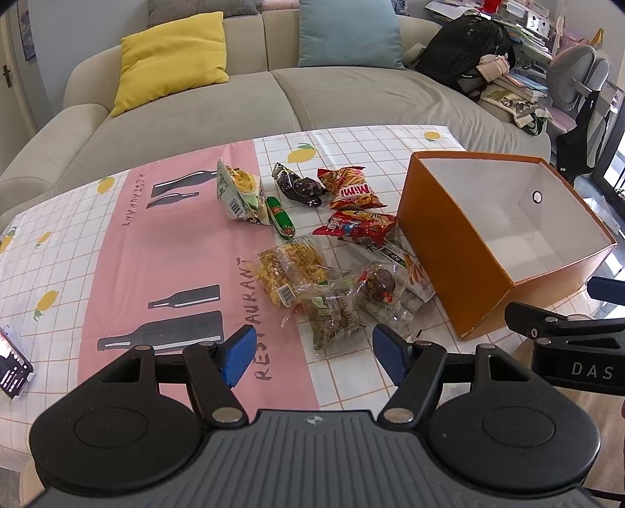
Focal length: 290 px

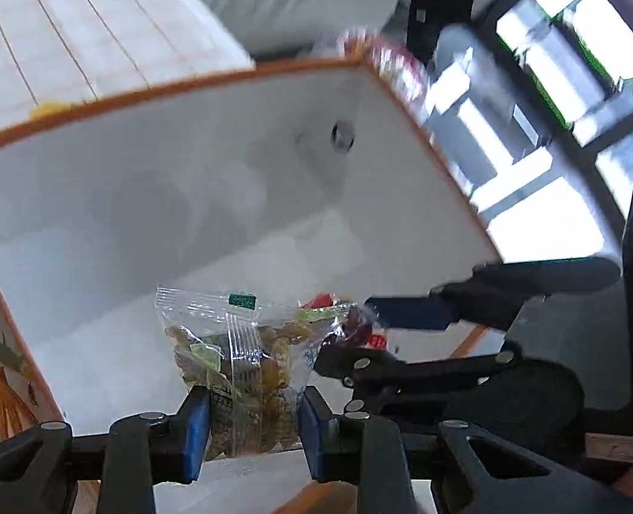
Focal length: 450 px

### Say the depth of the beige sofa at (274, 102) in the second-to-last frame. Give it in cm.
74.0 centimetres

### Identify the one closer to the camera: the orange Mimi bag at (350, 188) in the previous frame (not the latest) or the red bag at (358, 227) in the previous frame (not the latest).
the red bag

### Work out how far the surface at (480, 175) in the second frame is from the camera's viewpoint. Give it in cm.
187.2 centimetres

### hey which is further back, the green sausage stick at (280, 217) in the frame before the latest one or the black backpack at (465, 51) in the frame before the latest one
the black backpack

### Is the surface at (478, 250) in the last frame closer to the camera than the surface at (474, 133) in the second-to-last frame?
yes

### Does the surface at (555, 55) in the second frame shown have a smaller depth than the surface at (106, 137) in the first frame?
no

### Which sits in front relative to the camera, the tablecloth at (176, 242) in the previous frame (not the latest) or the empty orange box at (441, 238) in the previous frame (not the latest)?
the empty orange box

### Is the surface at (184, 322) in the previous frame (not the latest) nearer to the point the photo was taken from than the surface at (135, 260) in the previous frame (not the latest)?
yes

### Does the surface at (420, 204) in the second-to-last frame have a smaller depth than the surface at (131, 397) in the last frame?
no

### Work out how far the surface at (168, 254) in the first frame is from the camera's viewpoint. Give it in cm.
38.2 centimetres

